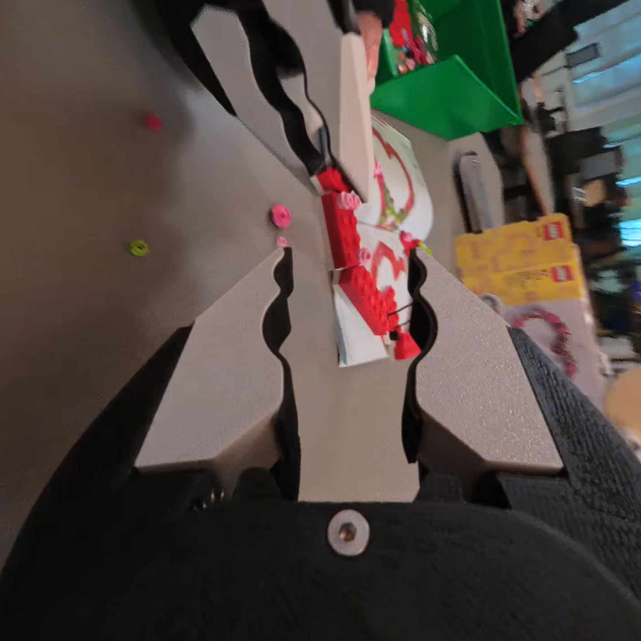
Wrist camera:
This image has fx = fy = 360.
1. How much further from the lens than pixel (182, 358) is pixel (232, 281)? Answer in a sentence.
The distance from the camera to pixel (232, 281) exceeds that to pixel (182, 358) by 12.8 centimeters.
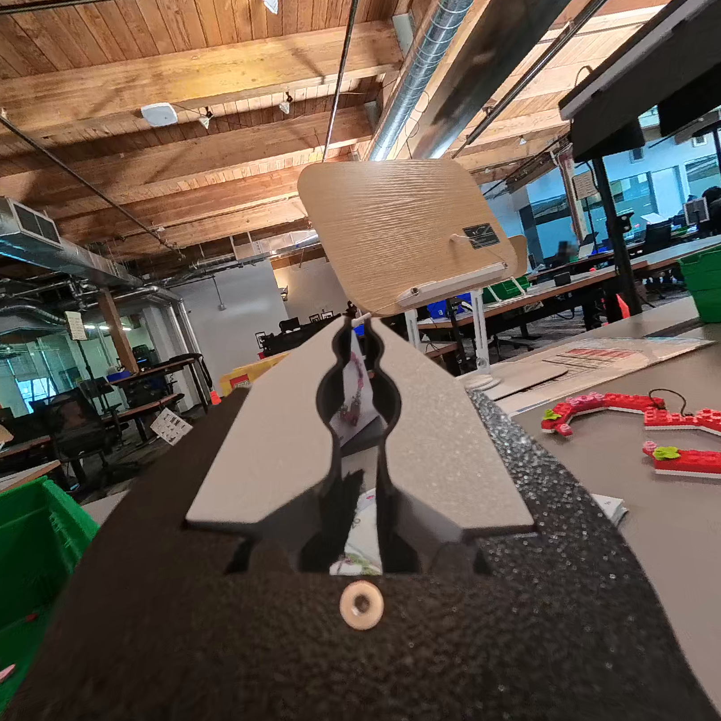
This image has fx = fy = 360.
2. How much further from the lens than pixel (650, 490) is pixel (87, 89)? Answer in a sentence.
The distance from the camera to pixel (87, 89) exceeds that to pixel (650, 490) by 257.6 centimeters.
